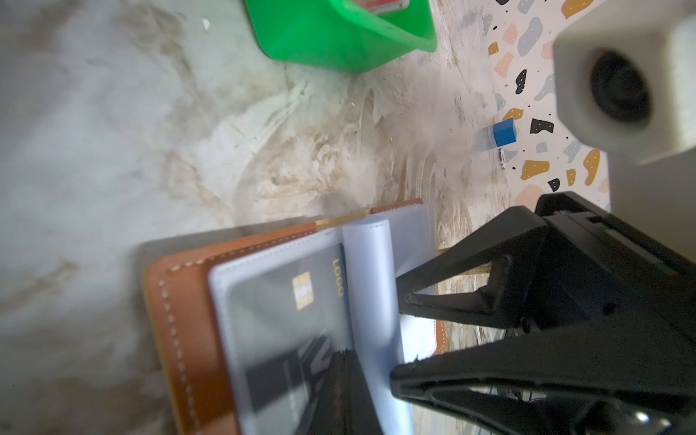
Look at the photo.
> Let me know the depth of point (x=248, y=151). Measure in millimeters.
Around 88 mm
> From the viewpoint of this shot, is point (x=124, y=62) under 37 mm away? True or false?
False
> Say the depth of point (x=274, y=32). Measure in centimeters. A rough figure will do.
Around 9 cm
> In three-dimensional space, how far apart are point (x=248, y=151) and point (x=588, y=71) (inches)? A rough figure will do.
Around 4 in
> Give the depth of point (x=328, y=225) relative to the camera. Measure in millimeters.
Around 104 mm
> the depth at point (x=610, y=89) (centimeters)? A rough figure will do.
Around 7 cm
